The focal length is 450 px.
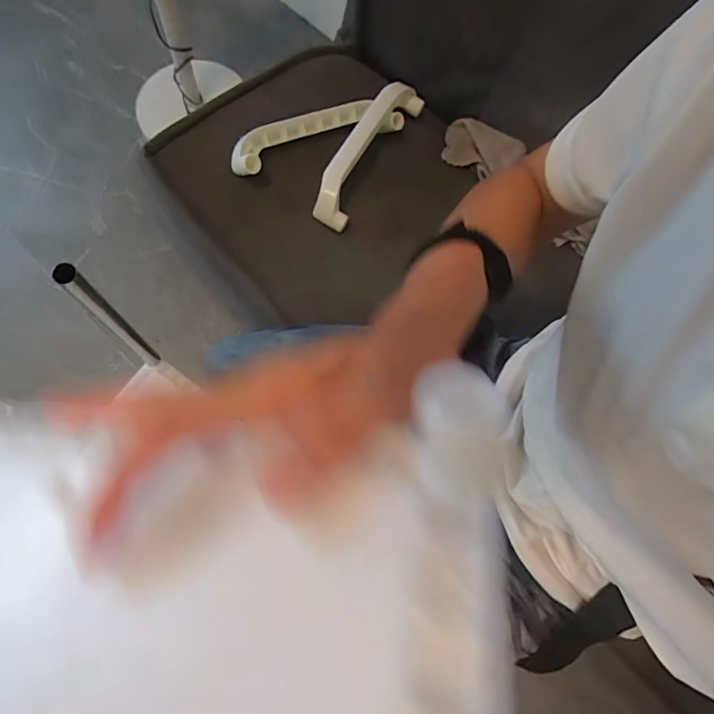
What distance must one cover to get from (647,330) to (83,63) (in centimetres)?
140.7

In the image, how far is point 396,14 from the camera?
0.803m

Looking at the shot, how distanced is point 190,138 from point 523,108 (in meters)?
0.546

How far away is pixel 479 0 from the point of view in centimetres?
70.7

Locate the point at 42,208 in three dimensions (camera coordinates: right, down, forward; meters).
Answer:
(-0.815, -0.377, 1.101)

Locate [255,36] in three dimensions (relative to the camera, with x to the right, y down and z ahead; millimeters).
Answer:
(-287, -869, 1277)

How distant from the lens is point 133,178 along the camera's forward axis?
110.4cm

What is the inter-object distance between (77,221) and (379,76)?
2.509 ft

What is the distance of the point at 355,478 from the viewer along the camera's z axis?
0.131 m

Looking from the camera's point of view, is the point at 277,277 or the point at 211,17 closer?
the point at 277,277

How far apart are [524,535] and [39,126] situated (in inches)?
53.96

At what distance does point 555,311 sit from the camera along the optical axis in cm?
55.2

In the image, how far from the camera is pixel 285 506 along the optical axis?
124mm

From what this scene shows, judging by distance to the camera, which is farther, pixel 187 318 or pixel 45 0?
pixel 45 0

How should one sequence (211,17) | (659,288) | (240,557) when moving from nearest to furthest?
(240,557) → (659,288) → (211,17)

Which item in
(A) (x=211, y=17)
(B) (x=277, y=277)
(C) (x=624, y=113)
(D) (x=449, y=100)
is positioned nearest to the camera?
(C) (x=624, y=113)

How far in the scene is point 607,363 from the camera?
29.2cm

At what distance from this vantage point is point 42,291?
99.8 centimetres

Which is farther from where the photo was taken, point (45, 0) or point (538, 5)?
point (45, 0)

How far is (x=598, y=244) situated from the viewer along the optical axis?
30.6 cm

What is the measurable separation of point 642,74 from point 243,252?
531 mm

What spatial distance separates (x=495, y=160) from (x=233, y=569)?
2.795 feet

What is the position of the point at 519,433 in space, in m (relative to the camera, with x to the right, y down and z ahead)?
(0.164, 0.083, 0.487)
